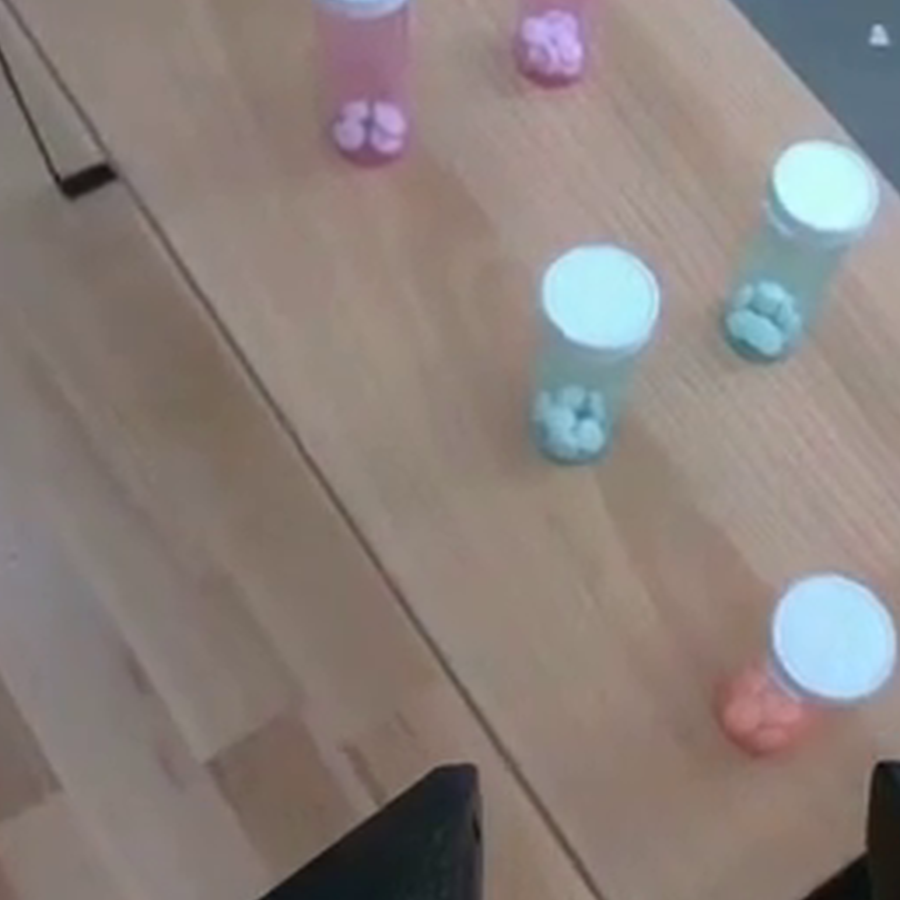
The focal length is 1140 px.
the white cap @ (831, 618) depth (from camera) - 9 inches
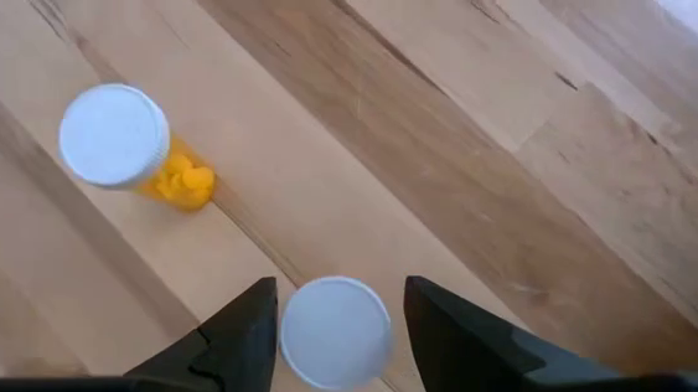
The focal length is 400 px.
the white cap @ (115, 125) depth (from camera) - 4 inches
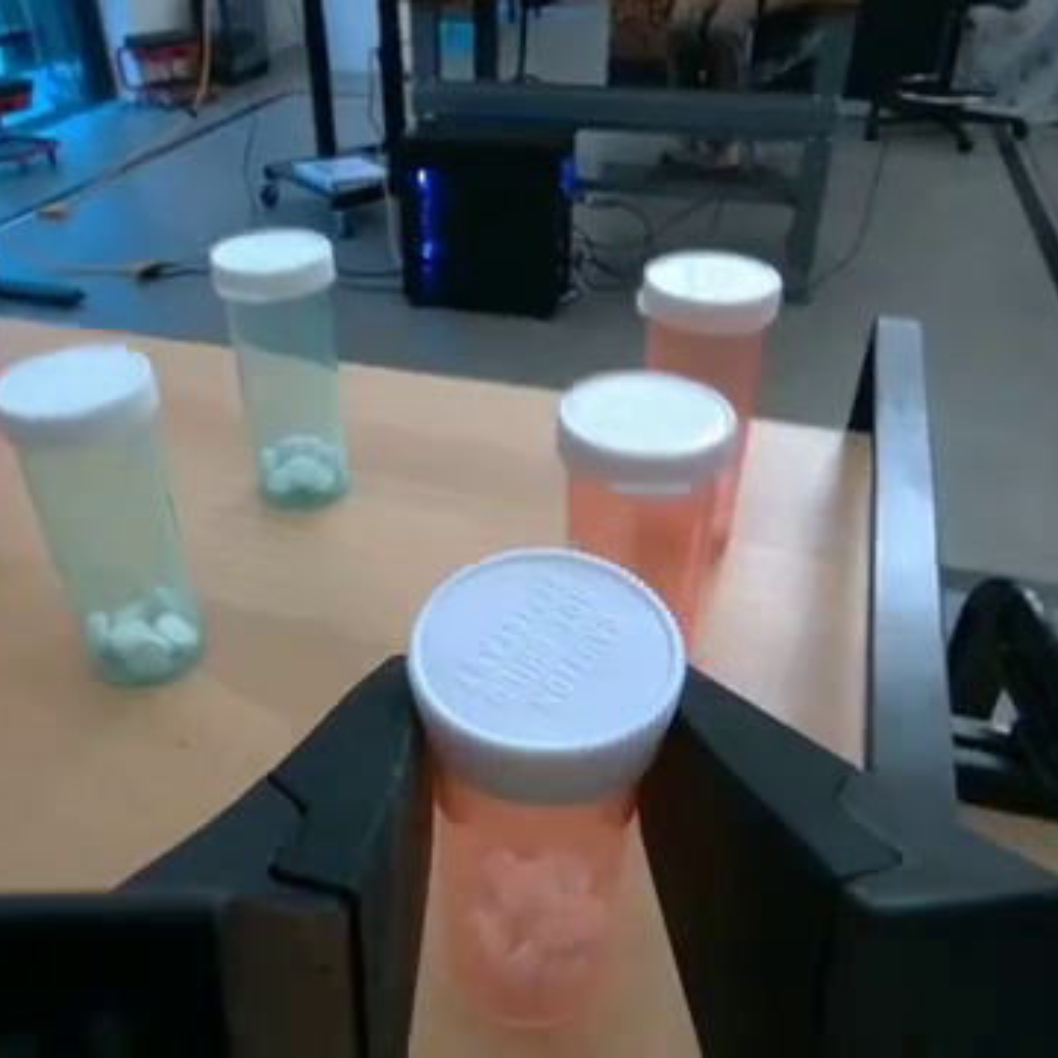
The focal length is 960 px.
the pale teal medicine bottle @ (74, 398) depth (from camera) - 6 inches
